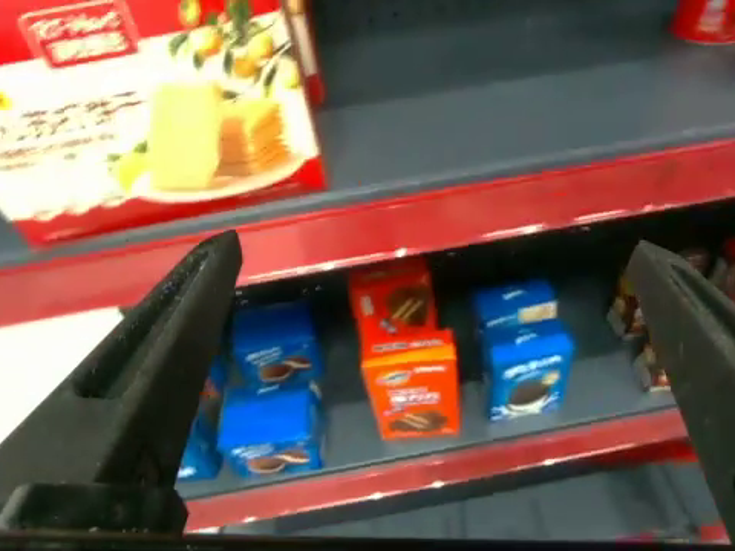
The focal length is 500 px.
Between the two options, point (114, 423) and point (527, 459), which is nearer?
point (114, 423)

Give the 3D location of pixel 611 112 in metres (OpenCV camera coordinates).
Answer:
(0.189, -0.126, 0.376)

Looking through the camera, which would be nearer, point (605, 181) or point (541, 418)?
point (605, 181)

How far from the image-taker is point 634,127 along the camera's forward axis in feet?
1.18

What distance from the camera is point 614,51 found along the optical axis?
1.464 feet

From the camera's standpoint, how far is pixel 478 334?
2.345 ft

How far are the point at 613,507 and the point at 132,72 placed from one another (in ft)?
3.48

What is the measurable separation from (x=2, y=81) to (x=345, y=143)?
21.1cm

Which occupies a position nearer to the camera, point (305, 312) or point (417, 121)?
point (417, 121)

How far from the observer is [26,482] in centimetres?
6.8

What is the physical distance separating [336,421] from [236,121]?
1.698 ft

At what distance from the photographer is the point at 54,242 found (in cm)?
35.0

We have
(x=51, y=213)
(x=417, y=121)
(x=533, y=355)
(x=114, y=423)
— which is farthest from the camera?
(x=533, y=355)

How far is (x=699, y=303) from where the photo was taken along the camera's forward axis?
0.10 metres

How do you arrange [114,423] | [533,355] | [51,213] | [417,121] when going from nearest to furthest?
1. [114,423]
2. [51,213]
3. [417,121]
4. [533,355]

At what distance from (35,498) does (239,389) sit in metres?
0.66

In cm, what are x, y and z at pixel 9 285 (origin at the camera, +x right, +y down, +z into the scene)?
(-24.4, 0.7, 35.3)

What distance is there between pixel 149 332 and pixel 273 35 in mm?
241

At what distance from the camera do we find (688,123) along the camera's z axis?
0.35 m

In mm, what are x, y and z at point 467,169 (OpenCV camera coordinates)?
(71, -74, 348)

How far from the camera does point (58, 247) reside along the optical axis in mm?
350

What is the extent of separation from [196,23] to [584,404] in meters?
0.66

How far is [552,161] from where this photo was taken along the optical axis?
345 mm
